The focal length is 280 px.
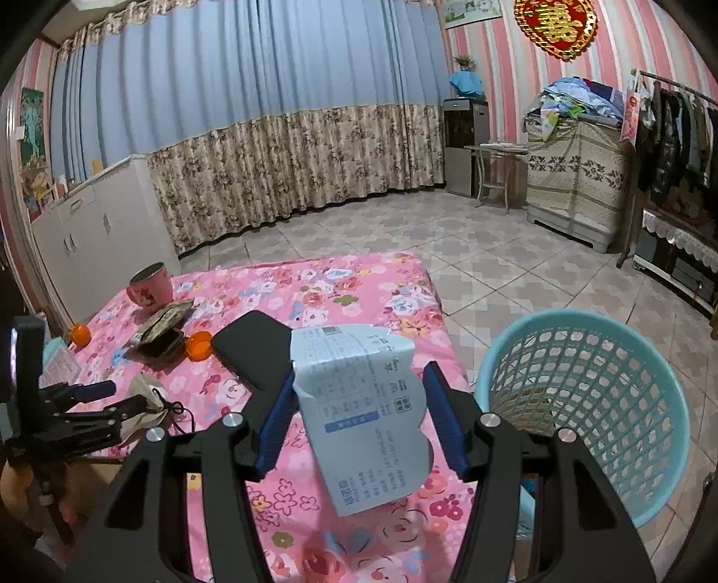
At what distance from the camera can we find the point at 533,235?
163.7cm

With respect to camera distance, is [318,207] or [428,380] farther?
[318,207]

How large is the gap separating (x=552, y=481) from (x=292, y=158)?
8.212 feet

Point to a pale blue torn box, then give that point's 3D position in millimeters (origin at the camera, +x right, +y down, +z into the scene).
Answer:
(364,413), at (2, 49, 108)

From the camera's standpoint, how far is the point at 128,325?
369 millimetres

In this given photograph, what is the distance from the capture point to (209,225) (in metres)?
2.06

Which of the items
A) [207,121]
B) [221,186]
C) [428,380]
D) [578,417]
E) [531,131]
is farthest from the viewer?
[221,186]

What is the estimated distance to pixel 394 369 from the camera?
116mm

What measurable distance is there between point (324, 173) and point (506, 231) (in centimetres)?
163.2

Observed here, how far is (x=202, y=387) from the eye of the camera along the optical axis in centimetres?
25.2

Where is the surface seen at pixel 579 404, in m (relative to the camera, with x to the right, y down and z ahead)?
(0.302, 0.152, 0.270)

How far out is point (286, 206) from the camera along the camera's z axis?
228.3 cm

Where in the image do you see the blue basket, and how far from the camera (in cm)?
(584, 404), 27.2 cm

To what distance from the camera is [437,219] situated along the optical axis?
201.0 cm

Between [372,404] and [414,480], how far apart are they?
44 mm

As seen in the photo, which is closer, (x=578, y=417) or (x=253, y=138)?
(x=578, y=417)

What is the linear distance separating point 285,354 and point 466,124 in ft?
9.19

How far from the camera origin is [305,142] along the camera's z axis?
6.948 feet

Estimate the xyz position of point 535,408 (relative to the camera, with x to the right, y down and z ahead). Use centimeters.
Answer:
(24.5, 16.1, 30.8)
